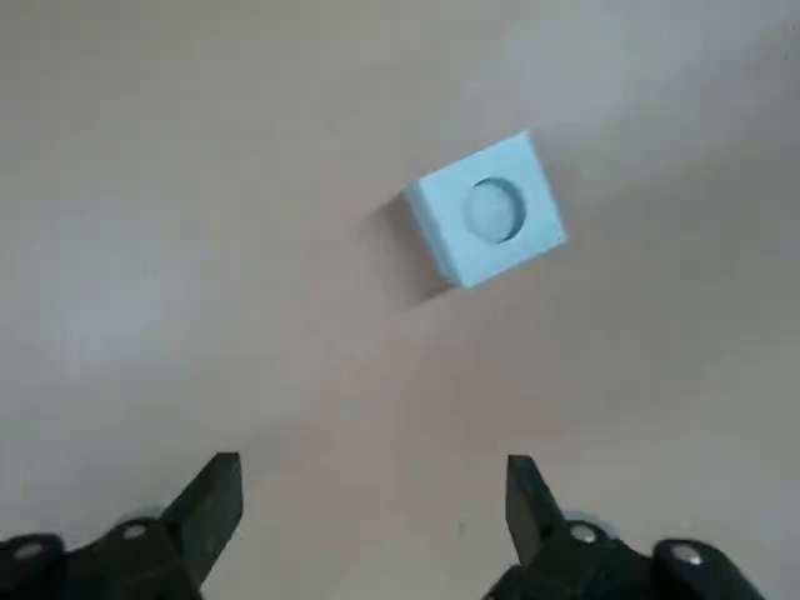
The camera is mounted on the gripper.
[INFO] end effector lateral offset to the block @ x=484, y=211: Right: 6.6 cm.
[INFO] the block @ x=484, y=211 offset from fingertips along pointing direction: 22.4 cm.
